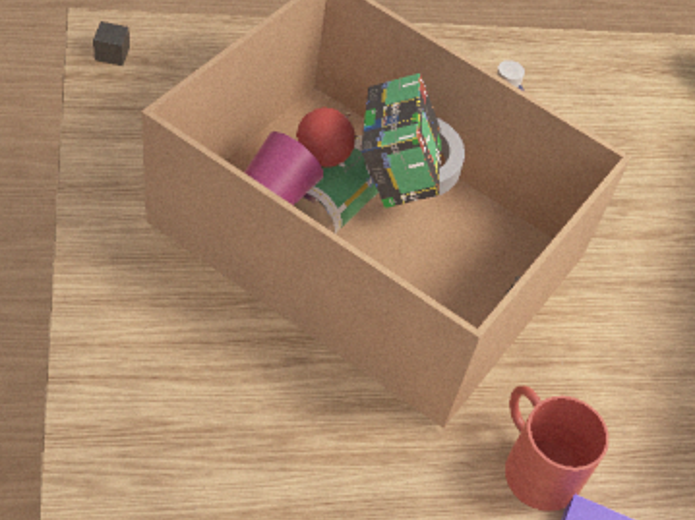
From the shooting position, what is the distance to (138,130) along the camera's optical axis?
1.32 m

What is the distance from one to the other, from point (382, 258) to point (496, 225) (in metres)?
0.15

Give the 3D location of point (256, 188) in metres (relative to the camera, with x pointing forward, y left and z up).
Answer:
(1.063, 0.086, 0.067)

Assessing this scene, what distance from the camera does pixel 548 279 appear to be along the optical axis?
3.779ft

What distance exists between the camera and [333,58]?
133.9cm

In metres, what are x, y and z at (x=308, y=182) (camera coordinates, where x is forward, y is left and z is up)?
(1.170, 0.040, 0.081)

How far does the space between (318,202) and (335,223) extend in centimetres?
3.1

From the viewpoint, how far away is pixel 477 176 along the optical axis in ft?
4.29

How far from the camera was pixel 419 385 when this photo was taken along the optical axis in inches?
43.37

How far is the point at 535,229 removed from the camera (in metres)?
1.30

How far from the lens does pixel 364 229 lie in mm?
1266

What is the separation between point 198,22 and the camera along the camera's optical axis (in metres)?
1.44

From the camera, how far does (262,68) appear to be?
1.25 metres

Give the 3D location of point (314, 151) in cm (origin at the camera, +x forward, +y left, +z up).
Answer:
(119.6, 3.5, 11.5)
